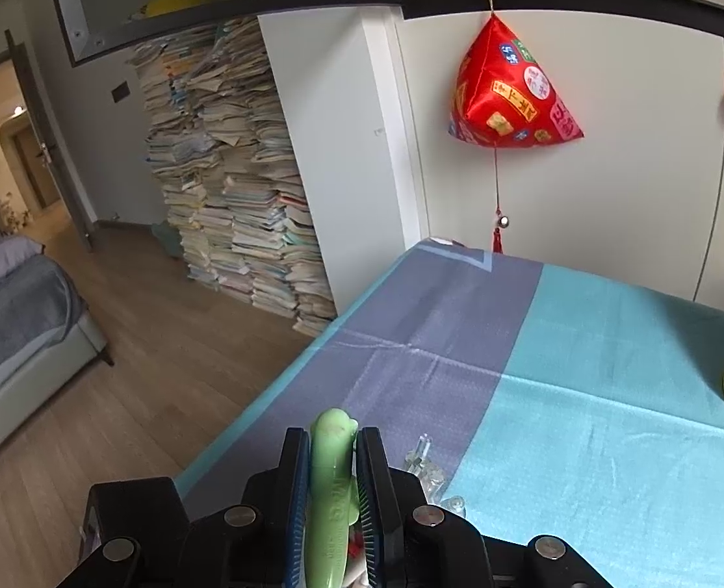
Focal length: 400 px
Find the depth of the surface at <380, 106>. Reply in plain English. I'd estimate 611mm.
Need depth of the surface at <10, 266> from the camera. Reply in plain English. It's 1196mm away.
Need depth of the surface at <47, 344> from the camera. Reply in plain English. 1047mm, roughly.
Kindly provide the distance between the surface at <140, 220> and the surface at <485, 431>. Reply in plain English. Roughly 2805mm.
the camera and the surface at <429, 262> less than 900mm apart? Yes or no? Yes
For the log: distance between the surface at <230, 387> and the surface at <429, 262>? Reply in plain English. ~828mm
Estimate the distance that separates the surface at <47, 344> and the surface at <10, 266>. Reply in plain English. That's roughly 523mm.
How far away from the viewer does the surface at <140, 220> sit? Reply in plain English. I'd estimate 2469mm.
